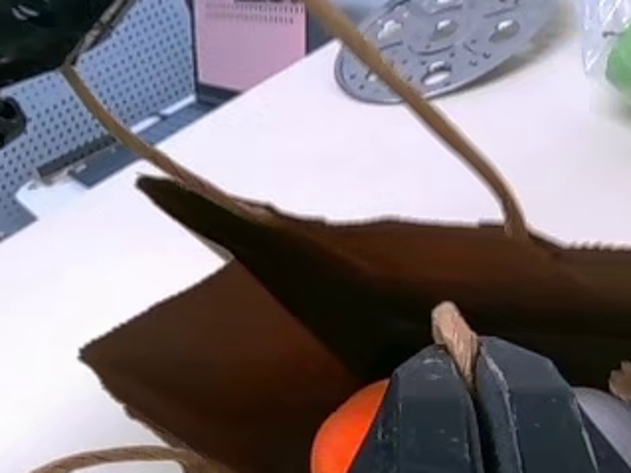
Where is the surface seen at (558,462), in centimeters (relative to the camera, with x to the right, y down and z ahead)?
(2.1, 2.0, 6.7)

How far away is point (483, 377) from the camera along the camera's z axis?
85 millimetres

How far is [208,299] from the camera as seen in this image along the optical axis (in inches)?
10.23

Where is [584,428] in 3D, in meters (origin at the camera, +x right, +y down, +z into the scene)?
(0.025, 0.018, 0.071)

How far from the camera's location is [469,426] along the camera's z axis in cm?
7.3

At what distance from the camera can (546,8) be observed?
64.7 cm

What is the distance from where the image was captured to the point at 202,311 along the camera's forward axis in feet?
0.856

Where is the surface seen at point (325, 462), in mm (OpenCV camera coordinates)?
(3, 73, 250)

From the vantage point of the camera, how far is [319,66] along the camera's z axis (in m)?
0.810

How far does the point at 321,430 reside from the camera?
26.1 cm

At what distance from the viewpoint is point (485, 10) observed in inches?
27.60

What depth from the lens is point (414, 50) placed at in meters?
0.718
